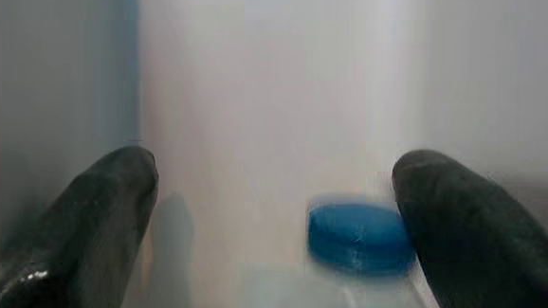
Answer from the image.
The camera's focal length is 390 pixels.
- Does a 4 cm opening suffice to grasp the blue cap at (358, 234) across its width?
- yes
